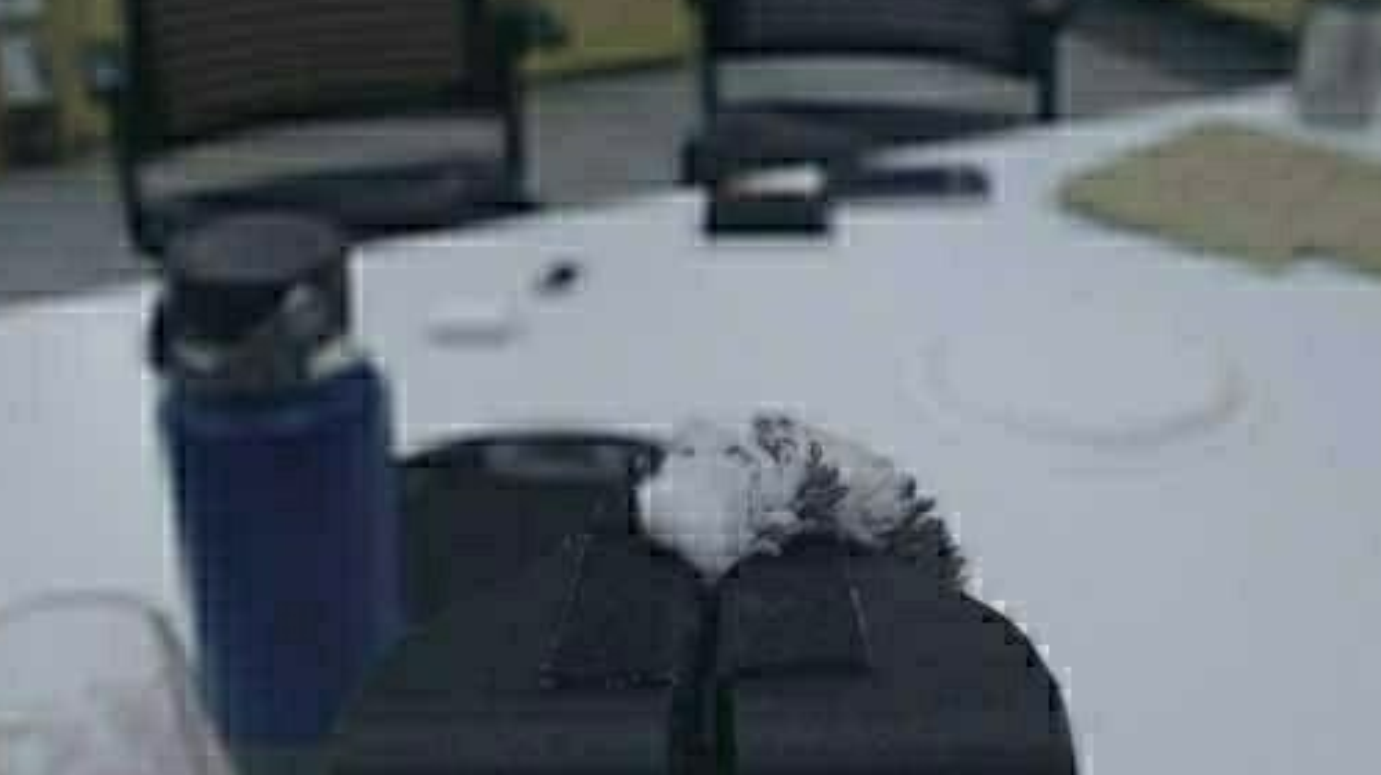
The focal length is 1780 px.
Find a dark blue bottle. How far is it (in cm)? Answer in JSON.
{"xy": [278, 411], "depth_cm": 62.1}
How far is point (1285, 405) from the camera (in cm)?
101.6
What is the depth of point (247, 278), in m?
0.60
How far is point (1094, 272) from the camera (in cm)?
118.6
